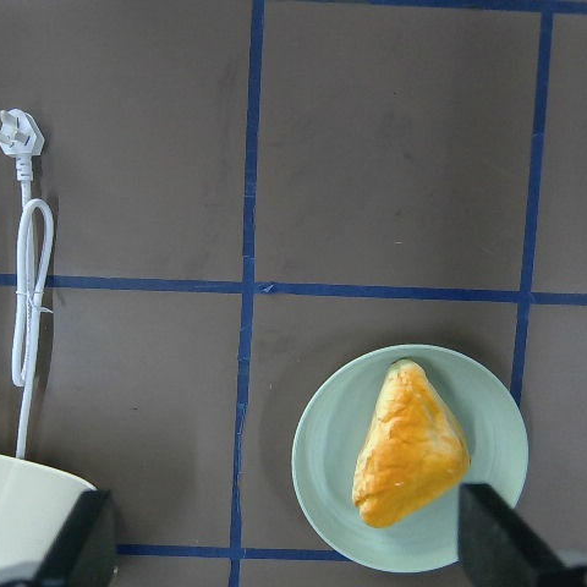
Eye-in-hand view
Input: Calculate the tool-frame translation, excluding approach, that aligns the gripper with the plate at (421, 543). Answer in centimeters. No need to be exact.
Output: right by 15; down by 19
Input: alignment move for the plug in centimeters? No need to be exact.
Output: left by 19; up by 15
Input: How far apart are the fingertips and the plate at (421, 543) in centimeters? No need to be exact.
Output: 40
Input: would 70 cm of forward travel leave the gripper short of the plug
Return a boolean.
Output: False
